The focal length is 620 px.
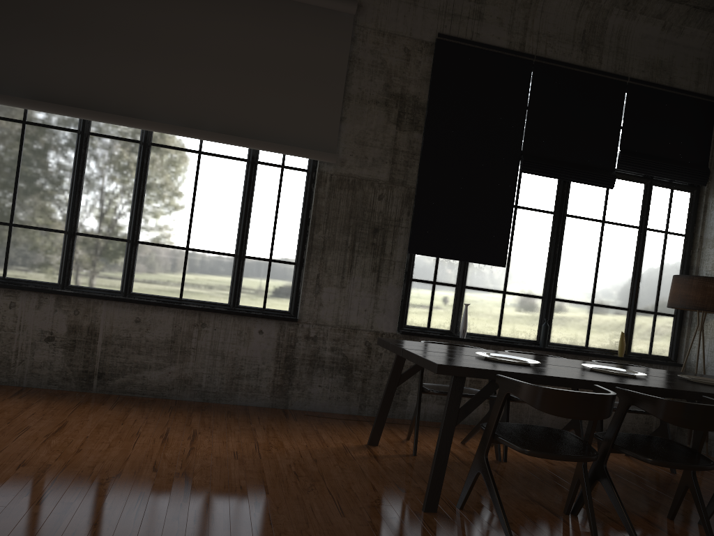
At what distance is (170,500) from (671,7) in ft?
25.1

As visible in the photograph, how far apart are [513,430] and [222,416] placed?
302 centimetres

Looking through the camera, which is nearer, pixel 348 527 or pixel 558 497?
pixel 348 527

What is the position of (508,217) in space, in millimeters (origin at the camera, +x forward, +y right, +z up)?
(7297, 1790, 832)

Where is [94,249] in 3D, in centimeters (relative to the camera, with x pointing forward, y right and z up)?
(640, -272, 40)

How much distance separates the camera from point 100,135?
6.37 metres

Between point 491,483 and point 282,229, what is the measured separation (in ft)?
12.4

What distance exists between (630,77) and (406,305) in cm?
396

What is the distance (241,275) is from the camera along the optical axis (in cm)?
672

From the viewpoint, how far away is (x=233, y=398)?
665cm

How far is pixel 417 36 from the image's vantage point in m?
6.96

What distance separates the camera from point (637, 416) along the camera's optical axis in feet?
25.4

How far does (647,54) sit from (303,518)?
22.8 ft

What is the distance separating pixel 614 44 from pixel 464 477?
5.59 metres

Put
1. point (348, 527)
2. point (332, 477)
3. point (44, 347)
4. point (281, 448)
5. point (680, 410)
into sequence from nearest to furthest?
point (348, 527), point (680, 410), point (332, 477), point (281, 448), point (44, 347)

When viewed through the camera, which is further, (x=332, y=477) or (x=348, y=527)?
(x=332, y=477)

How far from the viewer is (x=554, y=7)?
7.28 meters

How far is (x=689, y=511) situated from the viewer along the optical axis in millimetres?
4985

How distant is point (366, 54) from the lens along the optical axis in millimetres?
6843

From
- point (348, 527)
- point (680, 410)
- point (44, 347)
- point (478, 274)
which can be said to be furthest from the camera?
point (478, 274)

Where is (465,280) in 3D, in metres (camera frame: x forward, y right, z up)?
(7.28, 1.28, 0.09)

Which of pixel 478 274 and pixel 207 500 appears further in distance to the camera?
pixel 478 274

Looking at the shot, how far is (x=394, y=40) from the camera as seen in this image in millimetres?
6907
